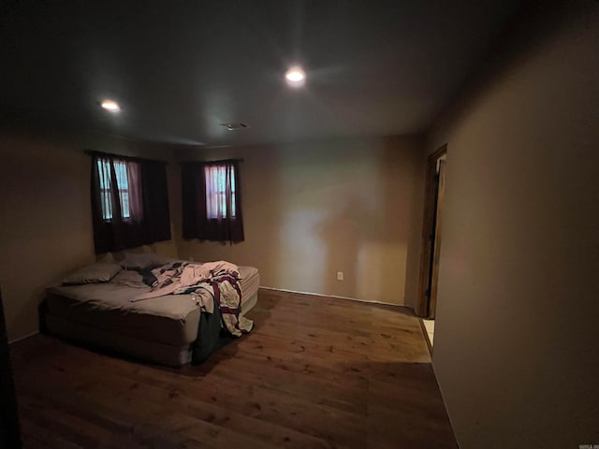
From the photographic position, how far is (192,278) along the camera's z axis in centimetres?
286

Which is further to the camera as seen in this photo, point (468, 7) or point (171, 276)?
point (171, 276)

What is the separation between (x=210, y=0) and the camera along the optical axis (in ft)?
3.26

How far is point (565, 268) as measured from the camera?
77 centimetres

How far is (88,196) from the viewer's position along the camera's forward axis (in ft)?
10.5

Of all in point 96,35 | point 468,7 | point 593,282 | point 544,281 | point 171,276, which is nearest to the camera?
point 593,282

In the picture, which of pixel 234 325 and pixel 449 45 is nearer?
pixel 449 45

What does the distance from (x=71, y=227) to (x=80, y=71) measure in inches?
90.4

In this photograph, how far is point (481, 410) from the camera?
1265 mm

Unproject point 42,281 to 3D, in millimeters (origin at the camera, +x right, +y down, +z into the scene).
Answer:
(-2934, 647, 2828)

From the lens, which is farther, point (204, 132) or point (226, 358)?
point (204, 132)

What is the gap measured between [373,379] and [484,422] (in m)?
0.98

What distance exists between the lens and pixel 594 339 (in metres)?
0.67

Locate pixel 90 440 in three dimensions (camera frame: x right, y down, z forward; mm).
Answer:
(-1338, 1380, 1584)

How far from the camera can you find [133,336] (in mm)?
2338

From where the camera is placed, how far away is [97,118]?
2.65m

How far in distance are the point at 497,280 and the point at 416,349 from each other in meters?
1.69

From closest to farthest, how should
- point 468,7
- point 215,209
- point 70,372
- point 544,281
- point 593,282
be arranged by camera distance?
point 593,282 < point 544,281 < point 468,7 < point 70,372 < point 215,209

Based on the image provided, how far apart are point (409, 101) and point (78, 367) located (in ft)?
12.3

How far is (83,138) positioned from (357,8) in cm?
368

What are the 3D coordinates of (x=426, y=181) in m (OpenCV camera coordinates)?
(1.49, -0.51, 2.91)

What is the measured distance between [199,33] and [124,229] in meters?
3.36

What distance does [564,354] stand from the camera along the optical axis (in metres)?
0.76
